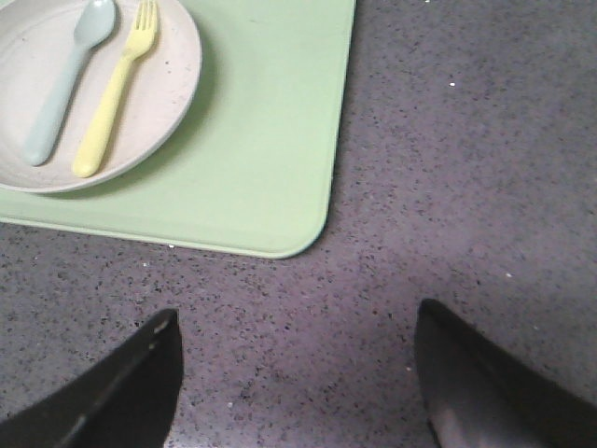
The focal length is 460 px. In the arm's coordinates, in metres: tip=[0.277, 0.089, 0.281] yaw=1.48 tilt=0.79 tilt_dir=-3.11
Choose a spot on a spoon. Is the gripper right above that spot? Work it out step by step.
Spoon: at (94, 27)
Spot straight below the gripper: (345, 387)
Offset right in the image ≈ -0.185 m
Offset up in the image ≈ 0.277 m
Image right, in the arm's axes = (cos(yaw), sin(yaw)) = (cos(1.48), sin(1.48)) = (0.091, 0.996)
Image up, in the arm's axes = (-sin(yaw), cos(yaw)) = (-0.996, 0.091)
Move = offset right × image right + offset up × image up = -0.185 × (0.091, 0.996) + 0.277 × (-0.996, 0.091) = (-0.293, -0.159) m
New position = tip + move = (0.277, 0.089) + (-0.293, -0.159) = (-0.016, -0.070) m
Length of the move = √((-0.293)² + (-0.159)²) = 0.333 m
Lined up (within 0.02 m)? 0.333 ≥ 0.02, so no
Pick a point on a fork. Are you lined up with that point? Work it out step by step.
Fork: at (144, 30)
Spot straight below the gripper: (345, 387)
Offset right in the image ≈ -0.147 m
Offset up in the image ≈ 0.278 m
Image right, in the arm's axes = (cos(yaw), sin(yaw)) = (cos(1.48), sin(1.48)) = (0.091, 0.996)
Image up, in the arm's axes = (-sin(yaw), cos(yaw)) = (-0.996, 0.091)
Move = offset right × image right + offset up × image up = -0.147 × (0.091, 0.996) + 0.278 × (-0.996, 0.091) = (-0.290, -0.121) m
New position = tip + move = (0.277, 0.089) + (-0.290, -0.121) = (-0.013, -0.032) m
Length of the move = √((-0.290)² + (-0.121)²) = 0.314 m
Lined up (within 0.02 m)? 0.314 ≥ 0.02, so no
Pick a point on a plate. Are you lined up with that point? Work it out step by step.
Plate: at (35, 35)
Spot straight below the gripper: (345, 387)
Offset right in the image ≈ -0.239 m
Offset up in the image ≈ 0.280 m
Image right, in the arm's axes = (cos(yaw), sin(yaw)) = (cos(1.48), sin(1.48)) = (0.091, 0.996)
Image up, in the arm's axes = (-sin(yaw), cos(yaw)) = (-0.996, 0.091)
Move = offset right × image right + offset up × image up = -0.239 × (0.091, 0.996) + 0.280 × (-0.996, 0.091) = (-0.301, -0.213) m
New position = tip + move = (0.277, 0.089) + (-0.301, -0.213) = (-0.024, -0.124) m
Length of the move = √((-0.301)² + (-0.213)²) = 0.369 m
Lined up (within 0.02 m)? 0.369 ≥ 0.02, so no
